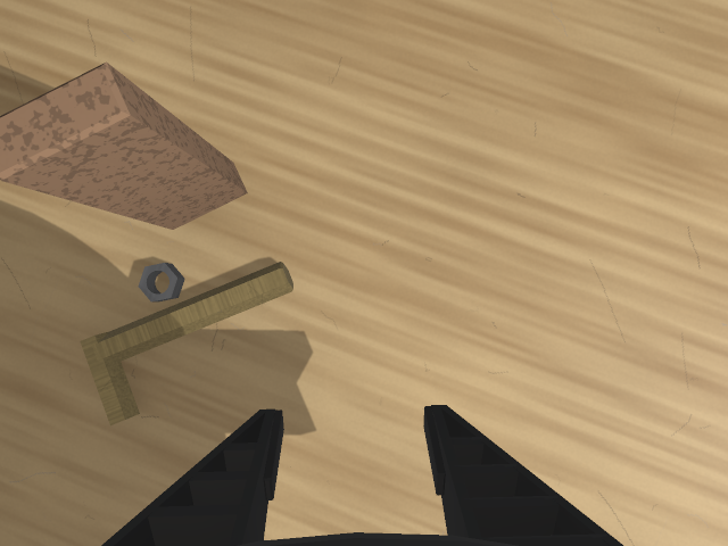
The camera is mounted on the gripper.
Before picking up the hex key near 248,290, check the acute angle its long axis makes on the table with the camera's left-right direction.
22 degrees.
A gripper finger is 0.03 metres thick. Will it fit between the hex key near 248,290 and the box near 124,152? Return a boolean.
False
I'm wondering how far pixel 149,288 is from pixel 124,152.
0.06 metres.
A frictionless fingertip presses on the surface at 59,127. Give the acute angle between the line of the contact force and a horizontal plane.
90 degrees.
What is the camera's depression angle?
85 degrees.
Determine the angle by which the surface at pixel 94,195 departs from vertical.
0 degrees.
